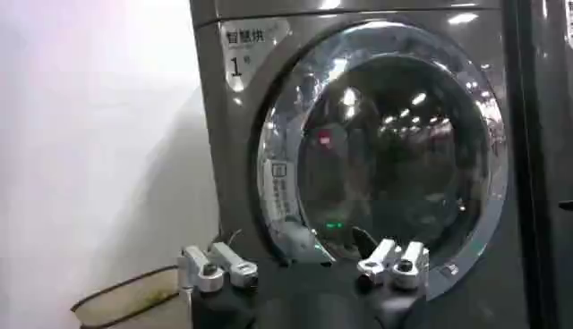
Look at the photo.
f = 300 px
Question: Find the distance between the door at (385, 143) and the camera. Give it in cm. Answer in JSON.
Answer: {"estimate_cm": 62.5}

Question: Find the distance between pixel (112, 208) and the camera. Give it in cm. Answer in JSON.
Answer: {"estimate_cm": 118.9}

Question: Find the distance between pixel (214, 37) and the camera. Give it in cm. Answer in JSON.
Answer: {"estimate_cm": 52.8}

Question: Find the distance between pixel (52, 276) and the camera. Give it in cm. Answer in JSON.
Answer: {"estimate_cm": 111.8}

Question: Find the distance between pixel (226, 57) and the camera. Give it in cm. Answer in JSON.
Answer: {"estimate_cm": 52.6}

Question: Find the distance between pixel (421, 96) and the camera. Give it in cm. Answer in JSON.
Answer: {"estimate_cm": 62.3}

